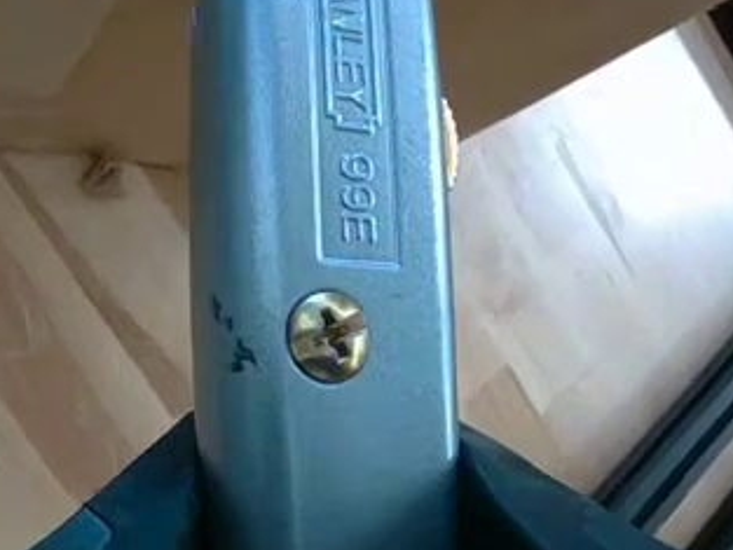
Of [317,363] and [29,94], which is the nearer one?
[317,363]

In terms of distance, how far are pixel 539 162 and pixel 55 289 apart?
22.7 cm

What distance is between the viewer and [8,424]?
23.2 centimetres

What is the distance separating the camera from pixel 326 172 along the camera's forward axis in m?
0.086

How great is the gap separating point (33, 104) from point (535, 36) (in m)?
0.143

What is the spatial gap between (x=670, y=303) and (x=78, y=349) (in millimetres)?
284

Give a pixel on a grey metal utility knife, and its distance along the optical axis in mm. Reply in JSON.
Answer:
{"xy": [326, 174], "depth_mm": 86}

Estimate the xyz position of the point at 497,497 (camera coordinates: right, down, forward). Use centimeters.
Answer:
(1.3, 2.3, 7.9)

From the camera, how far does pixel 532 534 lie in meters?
0.071

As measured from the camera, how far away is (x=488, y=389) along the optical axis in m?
0.331

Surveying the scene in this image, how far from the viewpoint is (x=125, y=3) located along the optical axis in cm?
17.8

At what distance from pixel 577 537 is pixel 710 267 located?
1.229 feet

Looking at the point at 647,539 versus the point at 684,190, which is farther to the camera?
the point at 684,190

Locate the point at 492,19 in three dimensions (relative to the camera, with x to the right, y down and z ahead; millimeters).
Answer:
(28, -59, 187)

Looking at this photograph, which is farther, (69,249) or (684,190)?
(684,190)

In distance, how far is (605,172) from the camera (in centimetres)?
38.8

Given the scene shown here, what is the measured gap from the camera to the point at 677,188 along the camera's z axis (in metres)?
0.411

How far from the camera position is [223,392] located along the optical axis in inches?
3.21
